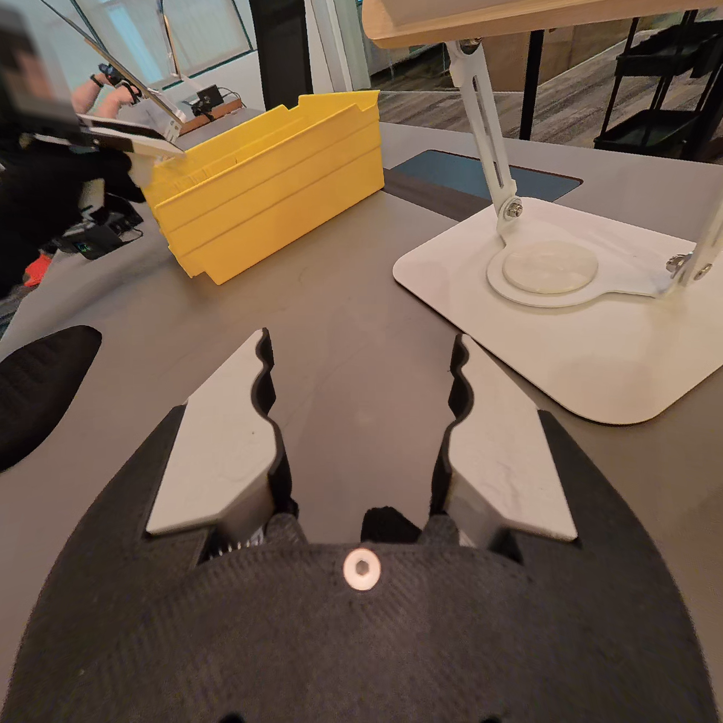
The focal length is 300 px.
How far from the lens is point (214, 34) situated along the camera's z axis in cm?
358.8

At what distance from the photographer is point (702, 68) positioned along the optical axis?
1.15 m

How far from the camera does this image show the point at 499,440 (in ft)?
0.26

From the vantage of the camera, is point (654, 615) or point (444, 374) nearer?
point (654, 615)

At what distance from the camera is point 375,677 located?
39mm

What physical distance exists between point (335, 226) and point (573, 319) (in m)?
0.30

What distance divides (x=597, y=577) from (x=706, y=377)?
0.599 ft

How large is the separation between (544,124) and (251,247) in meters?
2.61

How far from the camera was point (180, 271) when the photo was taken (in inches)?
17.12

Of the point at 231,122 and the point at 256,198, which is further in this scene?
the point at 231,122

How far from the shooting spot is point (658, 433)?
0.15 metres

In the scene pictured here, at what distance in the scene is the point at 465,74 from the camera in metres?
0.18

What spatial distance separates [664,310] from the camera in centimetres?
18.9

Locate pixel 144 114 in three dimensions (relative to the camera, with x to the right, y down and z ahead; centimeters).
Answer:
(-105.6, -120.5, 147.9)

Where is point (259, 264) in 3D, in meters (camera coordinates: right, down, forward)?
(-0.129, -0.123, 0.383)

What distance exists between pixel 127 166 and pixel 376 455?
1.621 ft

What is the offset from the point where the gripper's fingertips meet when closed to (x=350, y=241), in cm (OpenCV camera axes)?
(-1.4, -12.7, 20.4)

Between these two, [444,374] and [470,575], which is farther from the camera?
[444,374]

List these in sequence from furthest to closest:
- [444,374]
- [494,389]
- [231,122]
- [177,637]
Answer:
1. [231,122]
2. [444,374]
3. [494,389]
4. [177,637]

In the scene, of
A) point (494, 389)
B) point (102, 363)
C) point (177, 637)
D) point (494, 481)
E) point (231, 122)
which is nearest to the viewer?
point (177, 637)

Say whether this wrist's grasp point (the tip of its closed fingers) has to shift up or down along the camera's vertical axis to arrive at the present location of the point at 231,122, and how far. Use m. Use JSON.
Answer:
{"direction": "up", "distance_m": 0.995}

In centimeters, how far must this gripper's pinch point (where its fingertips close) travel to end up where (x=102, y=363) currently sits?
33.9

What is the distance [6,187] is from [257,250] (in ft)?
0.87

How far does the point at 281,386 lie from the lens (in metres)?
0.24

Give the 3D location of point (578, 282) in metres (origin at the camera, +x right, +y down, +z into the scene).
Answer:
(0.152, -0.055, 0.212)

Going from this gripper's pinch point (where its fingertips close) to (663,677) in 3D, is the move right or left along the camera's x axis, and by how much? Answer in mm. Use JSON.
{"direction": "right", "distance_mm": 42}

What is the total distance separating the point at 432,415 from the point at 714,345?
0.520 feet
